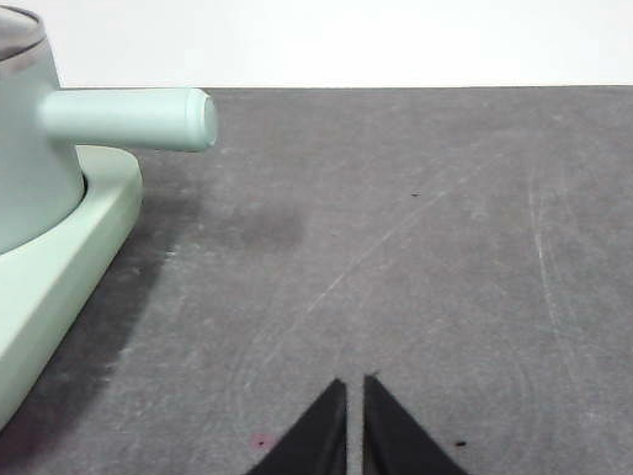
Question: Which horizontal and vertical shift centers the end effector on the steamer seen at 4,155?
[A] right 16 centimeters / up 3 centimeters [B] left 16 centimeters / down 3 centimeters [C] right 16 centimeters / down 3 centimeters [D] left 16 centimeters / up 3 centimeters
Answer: [D]

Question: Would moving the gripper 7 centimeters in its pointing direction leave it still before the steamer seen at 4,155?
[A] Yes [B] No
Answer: [A]

